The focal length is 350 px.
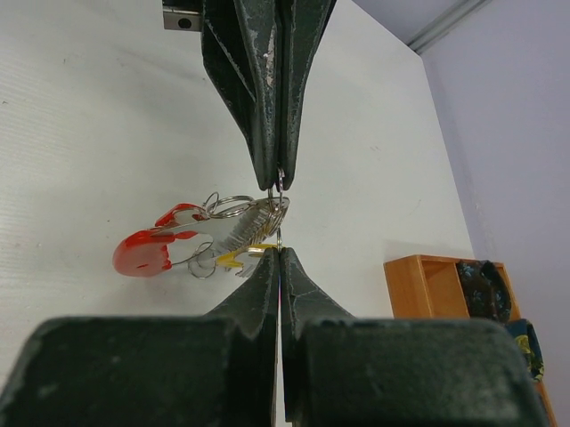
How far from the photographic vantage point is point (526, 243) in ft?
1.851

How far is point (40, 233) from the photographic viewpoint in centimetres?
21.7

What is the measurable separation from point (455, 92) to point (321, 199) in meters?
0.504

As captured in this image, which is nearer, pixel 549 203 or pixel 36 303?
pixel 36 303

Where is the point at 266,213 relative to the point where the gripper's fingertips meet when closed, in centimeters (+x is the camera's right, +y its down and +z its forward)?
(-0.7, -1.8, 1.6)

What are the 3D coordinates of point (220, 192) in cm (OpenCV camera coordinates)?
(-5.8, -2.0, 31.4)

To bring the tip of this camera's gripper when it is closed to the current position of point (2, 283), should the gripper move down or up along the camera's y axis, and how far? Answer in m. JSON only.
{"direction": "down", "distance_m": 0.023}

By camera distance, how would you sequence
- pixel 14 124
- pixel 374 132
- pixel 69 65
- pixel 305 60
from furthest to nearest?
pixel 374 132
pixel 69 65
pixel 14 124
pixel 305 60

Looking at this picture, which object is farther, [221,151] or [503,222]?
[503,222]

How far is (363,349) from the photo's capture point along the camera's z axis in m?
0.032

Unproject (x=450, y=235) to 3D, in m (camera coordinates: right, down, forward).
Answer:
(0.275, 0.034, 0.575)

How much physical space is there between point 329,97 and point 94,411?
49.4cm

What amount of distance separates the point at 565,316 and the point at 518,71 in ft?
1.396

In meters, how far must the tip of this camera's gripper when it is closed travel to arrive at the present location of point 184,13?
0.121

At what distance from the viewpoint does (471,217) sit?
636 mm

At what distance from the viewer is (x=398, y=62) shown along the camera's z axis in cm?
68.5

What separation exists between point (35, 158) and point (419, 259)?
14.73 inches

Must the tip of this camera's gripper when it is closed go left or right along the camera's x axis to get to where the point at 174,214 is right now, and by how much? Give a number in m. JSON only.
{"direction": "left", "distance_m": 0.052}

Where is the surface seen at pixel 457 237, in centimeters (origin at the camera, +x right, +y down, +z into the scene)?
(29.4, 3.8, 59.0)

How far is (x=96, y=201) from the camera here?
24.5 cm

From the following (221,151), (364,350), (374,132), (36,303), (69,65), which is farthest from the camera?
(374,132)

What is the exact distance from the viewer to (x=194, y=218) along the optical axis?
0.554 ft

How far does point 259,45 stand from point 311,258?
259mm

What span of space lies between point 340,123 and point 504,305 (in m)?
0.328

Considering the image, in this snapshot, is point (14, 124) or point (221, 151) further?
point (221, 151)

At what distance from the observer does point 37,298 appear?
0.206 m

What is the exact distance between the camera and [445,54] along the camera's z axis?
75.0 cm
